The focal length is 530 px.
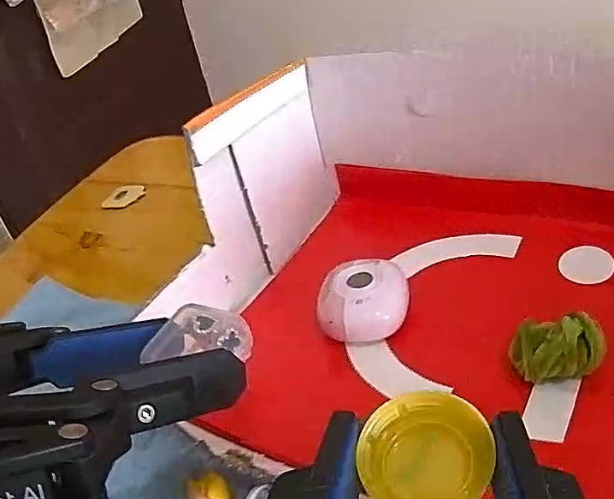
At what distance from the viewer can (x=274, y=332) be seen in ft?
0.948

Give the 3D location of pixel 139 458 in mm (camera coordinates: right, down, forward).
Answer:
(-89, 102, 246)

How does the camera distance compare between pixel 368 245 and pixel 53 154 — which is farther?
pixel 53 154

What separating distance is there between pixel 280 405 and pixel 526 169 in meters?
0.194

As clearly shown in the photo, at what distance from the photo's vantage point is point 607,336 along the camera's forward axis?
0.220 metres

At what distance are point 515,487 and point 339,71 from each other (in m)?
0.289

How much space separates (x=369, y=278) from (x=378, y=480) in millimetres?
162

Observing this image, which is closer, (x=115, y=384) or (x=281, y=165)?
(x=115, y=384)

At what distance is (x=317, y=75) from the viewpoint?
1.096 feet

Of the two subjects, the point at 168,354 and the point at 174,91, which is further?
the point at 174,91

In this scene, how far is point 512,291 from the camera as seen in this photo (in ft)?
0.871

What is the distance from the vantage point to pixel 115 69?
139.5 cm

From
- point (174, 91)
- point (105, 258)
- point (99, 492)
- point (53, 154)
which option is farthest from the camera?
point (174, 91)

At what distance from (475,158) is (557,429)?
17.6 cm

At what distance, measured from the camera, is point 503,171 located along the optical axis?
30.1cm

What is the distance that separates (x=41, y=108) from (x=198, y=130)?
117.2 centimetres

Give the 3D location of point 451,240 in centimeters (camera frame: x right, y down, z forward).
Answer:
(8.7, -0.6, 31.3)

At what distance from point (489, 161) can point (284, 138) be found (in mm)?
128

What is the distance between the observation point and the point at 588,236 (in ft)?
0.913

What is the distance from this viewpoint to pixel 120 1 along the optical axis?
1326 mm

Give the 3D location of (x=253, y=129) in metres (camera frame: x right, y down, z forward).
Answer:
(-0.033, -0.070, 0.305)

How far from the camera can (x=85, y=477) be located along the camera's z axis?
0.095m

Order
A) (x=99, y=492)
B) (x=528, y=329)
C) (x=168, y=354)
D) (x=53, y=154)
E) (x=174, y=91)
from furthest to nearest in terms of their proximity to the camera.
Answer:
(x=174, y=91)
(x=53, y=154)
(x=528, y=329)
(x=168, y=354)
(x=99, y=492)
